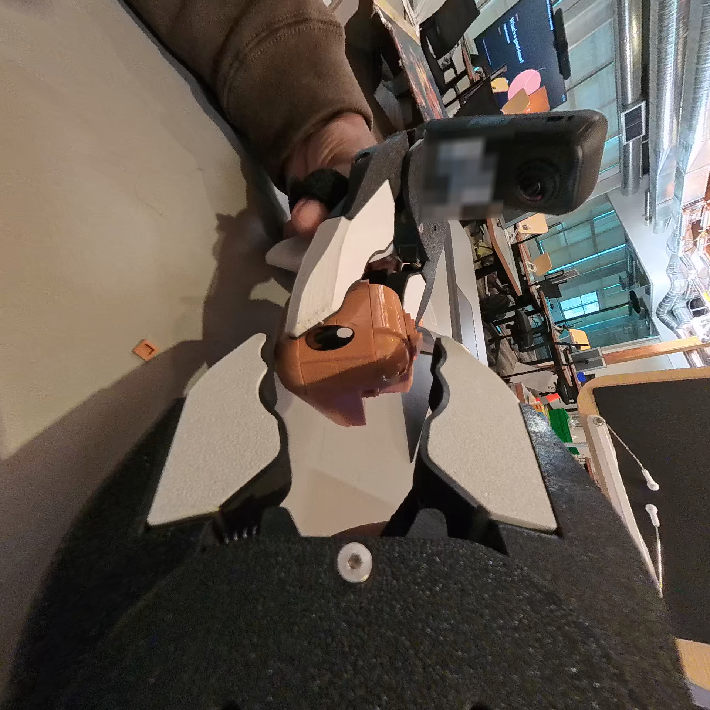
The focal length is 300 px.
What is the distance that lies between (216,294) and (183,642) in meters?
0.176

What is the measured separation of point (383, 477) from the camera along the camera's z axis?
0.886 ft

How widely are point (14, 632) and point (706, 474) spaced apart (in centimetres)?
59.9

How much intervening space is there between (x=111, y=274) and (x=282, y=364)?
9.8cm

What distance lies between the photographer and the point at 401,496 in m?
0.283

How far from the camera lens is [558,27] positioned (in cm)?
397.1

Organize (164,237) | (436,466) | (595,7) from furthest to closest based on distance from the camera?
(595,7), (164,237), (436,466)

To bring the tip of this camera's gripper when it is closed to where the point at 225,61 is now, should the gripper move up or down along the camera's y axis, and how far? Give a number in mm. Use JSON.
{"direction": "up", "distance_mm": 178}

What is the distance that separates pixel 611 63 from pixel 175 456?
25.774 ft

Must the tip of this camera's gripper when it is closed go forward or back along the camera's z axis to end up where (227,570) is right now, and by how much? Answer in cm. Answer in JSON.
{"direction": "back", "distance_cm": 9.6}

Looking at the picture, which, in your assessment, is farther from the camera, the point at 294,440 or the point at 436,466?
the point at 294,440

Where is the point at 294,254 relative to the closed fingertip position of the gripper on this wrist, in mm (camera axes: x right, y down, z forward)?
(-31, -43, 8)

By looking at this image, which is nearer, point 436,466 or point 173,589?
point 173,589

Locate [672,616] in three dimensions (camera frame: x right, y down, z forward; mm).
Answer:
(343, 283, 322)

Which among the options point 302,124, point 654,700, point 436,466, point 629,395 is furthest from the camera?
point 629,395

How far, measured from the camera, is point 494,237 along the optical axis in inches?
83.10

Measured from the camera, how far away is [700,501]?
0.351 meters

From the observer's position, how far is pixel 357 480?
244 millimetres

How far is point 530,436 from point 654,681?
45mm

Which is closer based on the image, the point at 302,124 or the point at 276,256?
the point at 276,256

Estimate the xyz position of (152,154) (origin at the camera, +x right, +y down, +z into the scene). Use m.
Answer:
(-0.120, -0.119, 0.177)

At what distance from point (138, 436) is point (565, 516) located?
16.2 cm

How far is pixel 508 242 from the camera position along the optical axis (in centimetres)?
277.0

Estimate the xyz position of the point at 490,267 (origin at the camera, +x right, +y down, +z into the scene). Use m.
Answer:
(1.126, -0.726, 2.482)

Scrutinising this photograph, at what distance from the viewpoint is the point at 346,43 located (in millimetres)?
463

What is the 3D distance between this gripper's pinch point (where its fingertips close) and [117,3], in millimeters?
256

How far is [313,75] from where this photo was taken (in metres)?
0.193
